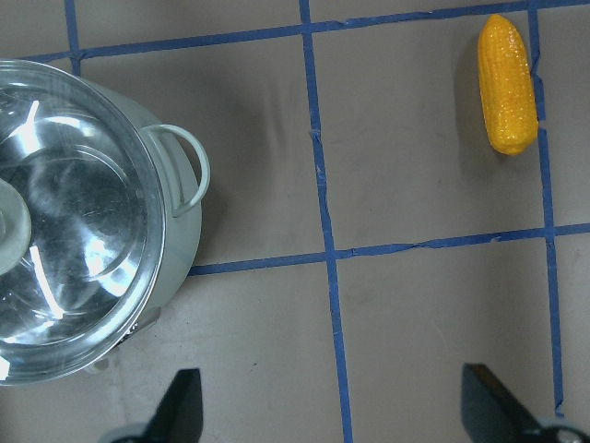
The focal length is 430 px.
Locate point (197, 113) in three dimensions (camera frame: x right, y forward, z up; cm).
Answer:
(-10.8, 44.6, 11.0)

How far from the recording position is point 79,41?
0.440 m

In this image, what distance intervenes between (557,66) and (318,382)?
42.2 cm

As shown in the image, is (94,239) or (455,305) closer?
(94,239)

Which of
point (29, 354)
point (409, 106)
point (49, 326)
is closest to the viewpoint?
point (29, 354)

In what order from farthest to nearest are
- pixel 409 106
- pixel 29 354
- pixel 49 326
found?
1. pixel 409 106
2. pixel 49 326
3. pixel 29 354

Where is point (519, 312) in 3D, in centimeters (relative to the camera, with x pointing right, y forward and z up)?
(23.8, 46.2, -10.2)

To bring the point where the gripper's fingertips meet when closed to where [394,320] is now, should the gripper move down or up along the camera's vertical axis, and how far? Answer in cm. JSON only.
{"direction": "down", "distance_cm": 5.0}

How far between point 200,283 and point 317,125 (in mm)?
210

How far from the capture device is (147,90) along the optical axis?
0.444 meters

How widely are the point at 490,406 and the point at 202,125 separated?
391 millimetres

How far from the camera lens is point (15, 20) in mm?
437

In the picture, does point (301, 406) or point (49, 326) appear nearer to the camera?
point (49, 326)

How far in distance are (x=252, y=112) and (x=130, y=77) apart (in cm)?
13.1

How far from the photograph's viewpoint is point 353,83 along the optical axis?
1.461 feet

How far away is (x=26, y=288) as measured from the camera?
407 mm

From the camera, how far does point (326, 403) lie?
467 millimetres

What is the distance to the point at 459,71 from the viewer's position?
44.7 cm

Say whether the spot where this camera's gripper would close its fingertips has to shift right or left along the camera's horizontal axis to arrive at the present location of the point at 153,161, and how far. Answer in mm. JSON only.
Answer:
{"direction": "left", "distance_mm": 121}

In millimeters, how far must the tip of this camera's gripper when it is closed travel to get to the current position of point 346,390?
334

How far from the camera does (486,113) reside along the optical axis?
433 millimetres

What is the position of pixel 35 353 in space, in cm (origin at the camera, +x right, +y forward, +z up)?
(-21.1, 33.7, -10.7)

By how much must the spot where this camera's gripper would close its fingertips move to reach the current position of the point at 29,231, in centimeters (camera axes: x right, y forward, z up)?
(-22.0, 16.9, 5.0)

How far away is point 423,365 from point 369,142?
0.817ft

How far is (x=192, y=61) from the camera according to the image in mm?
442

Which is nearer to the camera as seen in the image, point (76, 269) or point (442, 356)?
point (76, 269)

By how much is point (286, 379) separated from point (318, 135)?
266mm
